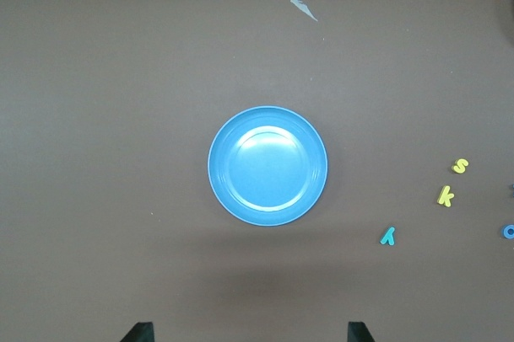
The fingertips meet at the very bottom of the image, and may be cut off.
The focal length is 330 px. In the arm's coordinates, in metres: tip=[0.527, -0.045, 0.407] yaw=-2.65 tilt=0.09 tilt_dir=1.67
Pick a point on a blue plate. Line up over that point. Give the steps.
Blue plate: at (267, 157)
Spot straight below the gripper: (275, 200)
Gap right in the image: about -0.013 m
Gap up in the image: about 0.074 m
Image right, in the arm's axes = (cos(yaw), sin(yaw)) = (cos(-2.65), sin(-2.65)) = (-0.882, -0.472)
Image up, in the arm's axes = (-sin(yaw), cos(yaw)) = (0.472, -0.882)
Move = gap right * image right + gap up * image up = -0.013 * (-0.882, -0.472) + 0.074 * (0.472, -0.882) = (0.046, -0.059) m
New position = tip + move = (0.527, -0.045) + (0.046, -0.059) = (0.573, -0.104) m
Length of the move = sqrt(0.046^2 + (-0.059)^2) = 0.075 m
Lined up to begin with (within 0.02 m)? 0.075 >= 0.02, so no
